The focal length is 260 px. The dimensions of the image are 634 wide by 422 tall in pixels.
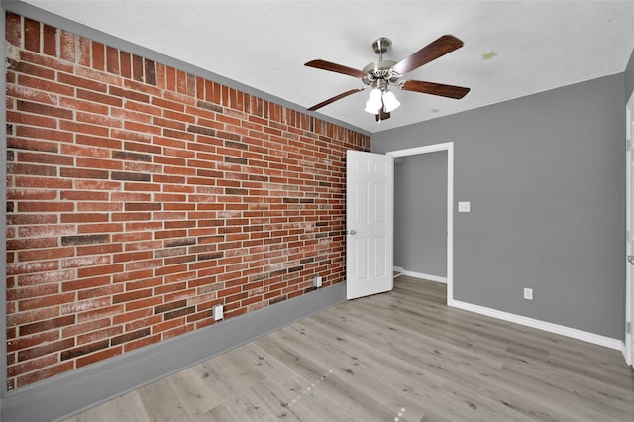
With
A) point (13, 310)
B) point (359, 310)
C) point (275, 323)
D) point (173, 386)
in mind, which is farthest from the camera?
point (359, 310)

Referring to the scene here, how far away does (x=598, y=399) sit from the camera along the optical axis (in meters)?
1.70

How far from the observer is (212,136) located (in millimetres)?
2281

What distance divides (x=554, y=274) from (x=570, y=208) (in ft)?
2.22

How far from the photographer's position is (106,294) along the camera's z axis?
1.75 metres

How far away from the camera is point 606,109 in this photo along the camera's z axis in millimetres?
2363

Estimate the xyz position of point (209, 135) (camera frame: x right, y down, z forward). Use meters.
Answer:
(-0.94, -0.66, 2.26)

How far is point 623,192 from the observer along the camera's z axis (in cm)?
228

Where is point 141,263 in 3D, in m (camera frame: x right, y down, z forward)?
(-1.28, 0.38, 1.89)

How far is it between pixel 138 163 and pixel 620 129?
4.03 m

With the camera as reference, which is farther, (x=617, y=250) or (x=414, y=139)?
(x=414, y=139)

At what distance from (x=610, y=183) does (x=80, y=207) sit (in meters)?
4.23

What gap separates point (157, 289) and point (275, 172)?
1.51 meters

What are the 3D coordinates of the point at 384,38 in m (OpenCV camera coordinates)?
(0.47, -1.19, 1.78)

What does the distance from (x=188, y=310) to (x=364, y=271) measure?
7.29 feet

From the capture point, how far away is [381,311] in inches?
124

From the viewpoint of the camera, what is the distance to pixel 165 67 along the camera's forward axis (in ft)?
6.64

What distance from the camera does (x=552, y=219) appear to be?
2637mm

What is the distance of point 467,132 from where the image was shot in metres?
3.18

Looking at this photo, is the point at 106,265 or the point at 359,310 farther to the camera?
the point at 359,310

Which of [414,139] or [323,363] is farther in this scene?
[414,139]

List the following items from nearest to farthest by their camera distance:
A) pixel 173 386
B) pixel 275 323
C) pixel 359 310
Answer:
pixel 173 386 → pixel 275 323 → pixel 359 310

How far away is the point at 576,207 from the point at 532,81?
1.28 meters
